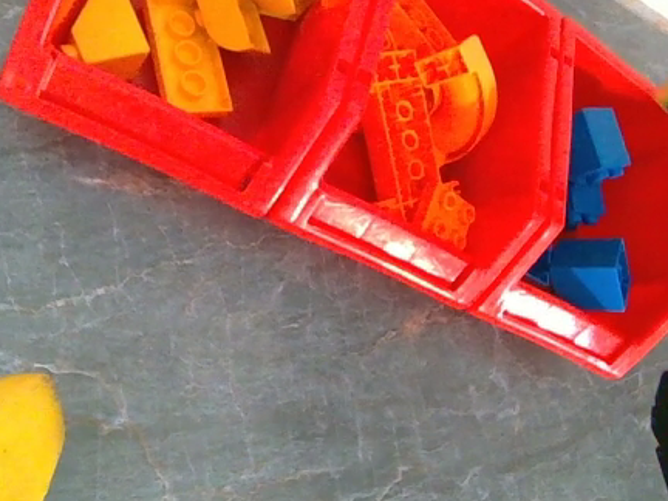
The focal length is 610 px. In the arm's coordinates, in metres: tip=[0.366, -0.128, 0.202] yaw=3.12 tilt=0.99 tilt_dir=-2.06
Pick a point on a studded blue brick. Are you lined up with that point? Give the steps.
Studded blue brick: pixel (591, 276)
Where the gripper would land if it went straight down: (92, 418)
Error right in the picture ≈ 0.251 m
Error up in the picture ≈ 0.075 m
Picture right, in the arm's axes = (cos(yaw), sin(yaw)) = (cos(3.12), sin(3.12)) = (-1.000, 0.022)
Picture up, in the arm's axes = (-sin(yaw), cos(yaw)) = (-0.022, -1.000)
Move = error right · picture right + error up · picture up = 0.251 · (-1.000, 0.022) + 0.075 · (-0.022, -1.000) = (-0.253, -0.069) m
Goal = tip + move = (0.366, -0.128) + (-0.253, -0.069) = (0.113, -0.197) m
Distance to move = √((-0.253)² + (-0.069)²) = 0.262 m
Lined up (within 0.02 m)? 0.262 ≥ 0.02, so no
